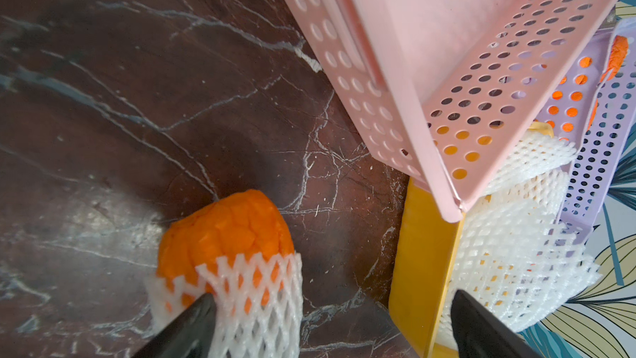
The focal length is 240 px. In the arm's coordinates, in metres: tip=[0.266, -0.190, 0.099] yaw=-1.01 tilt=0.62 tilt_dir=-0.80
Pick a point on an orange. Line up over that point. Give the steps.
Orange: pixel (240, 225)
Spot straight below the gripper: (303, 262)
Gap right in the picture ≈ -0.023 m
Gap up in the picture ≈ 0.022 m
Picture right, in the arm's axes = (cos(yaw), sin(yaw)) = (cos(-1.01), sin(-1.01)) = (0.532, -0.847)
Picture up, in the arm's axes = (-sin(yaw), cos(yaw)) = (0.847, 0.532)
Move = gap right × picture right + gap up × picture up = -0.023 × (0.532, -0.847) + 0.022 × (0.847, 0.532) = (0.006, 0.031) m
New position = tip + move = (0.266, -0.190) + (0.006, 0.031) = (0.272, -0.159) m
Distance to move = √(0.006² + 0.031²) = 0.032 m
Already lined up (within 0.02 m)? 0.032 ≥ 0.02, so no
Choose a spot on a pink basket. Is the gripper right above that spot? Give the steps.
Pink basket: pixel (431, 46)
Spot straight below the gripper: (303, 262)
Gap right in the picture ≈ 0.156 m
Gap up in the picture ≈ 0.099 m
Picture right, in the arm's axes = (cos(yaw), sin(yaw)) = (cos(-1.01), sin(-1.01)) = (0.532, -0.847)
Picture up, in the arm's axes = (-sin(yaw), cos(yaw)) = (0.847, 0.532)
Move = gap right × picture right + gap up × picture up = 0.156 × (0.532, -0.847) + 0.099 × (0.847, 0.532) = (0.167, -0.079) m
New position = tip + move = (0.266, -0.190) + (0.167, -0.079) = (0.433, -0.269) m
Distance to move = √(0.167² + (-0.079)²) = 0.185 m
Lined up (within 0.02 m)? 0.185 ≥ 0.02, so no
